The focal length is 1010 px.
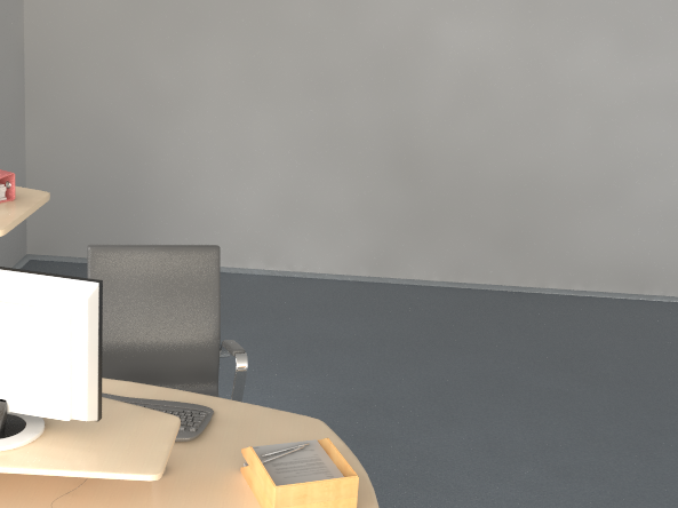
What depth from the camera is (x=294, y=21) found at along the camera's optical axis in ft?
21.8

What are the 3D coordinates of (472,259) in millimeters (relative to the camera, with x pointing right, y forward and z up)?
(937, 7071, -36)

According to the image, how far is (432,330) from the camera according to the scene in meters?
6.22

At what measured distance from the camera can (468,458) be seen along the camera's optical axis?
15.1ft

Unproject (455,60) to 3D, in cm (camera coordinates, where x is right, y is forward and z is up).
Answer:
(77, 670, 129)

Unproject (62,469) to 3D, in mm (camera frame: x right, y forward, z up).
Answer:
(-664, 2465, -518)

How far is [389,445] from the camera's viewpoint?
15.3 ft

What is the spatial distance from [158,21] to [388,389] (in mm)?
2972

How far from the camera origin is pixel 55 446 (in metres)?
2.57

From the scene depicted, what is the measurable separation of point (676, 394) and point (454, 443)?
1506 mm

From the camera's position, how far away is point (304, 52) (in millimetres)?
6693

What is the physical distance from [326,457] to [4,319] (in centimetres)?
92

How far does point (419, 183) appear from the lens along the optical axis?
6927mm

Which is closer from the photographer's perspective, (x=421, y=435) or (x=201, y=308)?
(x=201, y=308)

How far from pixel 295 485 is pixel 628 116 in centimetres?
495

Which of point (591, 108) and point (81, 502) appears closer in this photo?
point (81, 502)

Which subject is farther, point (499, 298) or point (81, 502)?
point (499, 298)

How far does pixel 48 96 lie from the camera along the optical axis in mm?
6785

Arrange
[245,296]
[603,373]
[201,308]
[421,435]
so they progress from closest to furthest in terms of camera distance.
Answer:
[201,308], [421,435], [603,373], [245,296]

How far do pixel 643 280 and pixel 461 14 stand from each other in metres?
2.27

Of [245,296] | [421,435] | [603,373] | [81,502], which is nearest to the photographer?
[81,502]

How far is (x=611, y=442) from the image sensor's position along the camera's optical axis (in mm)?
4850

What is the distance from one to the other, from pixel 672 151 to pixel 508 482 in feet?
11.0
